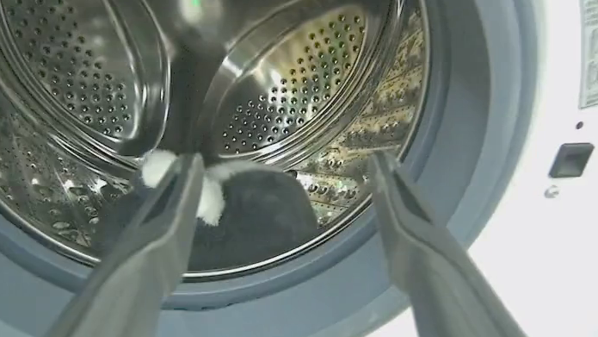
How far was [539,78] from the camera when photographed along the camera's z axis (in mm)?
213

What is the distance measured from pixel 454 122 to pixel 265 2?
1.167 feet

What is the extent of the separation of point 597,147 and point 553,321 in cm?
13.1

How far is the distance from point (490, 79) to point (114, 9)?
1.512 feet

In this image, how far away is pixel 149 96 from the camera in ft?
1.840

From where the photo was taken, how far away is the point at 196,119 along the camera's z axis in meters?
0.587

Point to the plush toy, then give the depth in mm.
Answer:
(255, 220), 388 mm

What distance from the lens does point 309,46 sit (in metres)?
0.569

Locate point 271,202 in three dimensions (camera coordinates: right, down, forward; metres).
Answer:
(-0.027, 0.033, 0.406)

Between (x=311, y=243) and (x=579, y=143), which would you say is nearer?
(x=579, y=143)

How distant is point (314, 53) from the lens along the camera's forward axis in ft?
1.894

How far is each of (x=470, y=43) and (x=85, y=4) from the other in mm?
459

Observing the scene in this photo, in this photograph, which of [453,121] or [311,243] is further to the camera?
[311,243]

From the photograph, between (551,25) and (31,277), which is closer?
(551,25)

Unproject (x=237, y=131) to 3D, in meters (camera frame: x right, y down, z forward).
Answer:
(-0.092, -0.054, 0.612)

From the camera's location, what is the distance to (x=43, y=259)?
0.291 meters

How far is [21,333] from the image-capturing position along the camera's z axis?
0.769ft

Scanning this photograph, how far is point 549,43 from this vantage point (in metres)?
0.203
